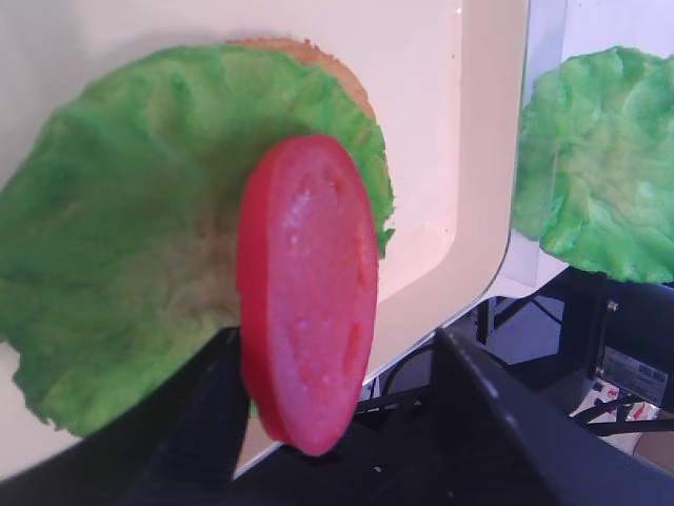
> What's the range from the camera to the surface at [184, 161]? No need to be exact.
13 cm
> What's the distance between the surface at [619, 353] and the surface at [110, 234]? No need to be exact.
45 cm
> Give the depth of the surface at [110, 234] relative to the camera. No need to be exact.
12 cm
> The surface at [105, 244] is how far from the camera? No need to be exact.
12 cm
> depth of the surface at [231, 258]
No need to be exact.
15 cm
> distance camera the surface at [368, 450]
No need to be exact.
47 cm
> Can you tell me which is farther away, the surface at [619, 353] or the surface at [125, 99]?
the surface at [619, 353]
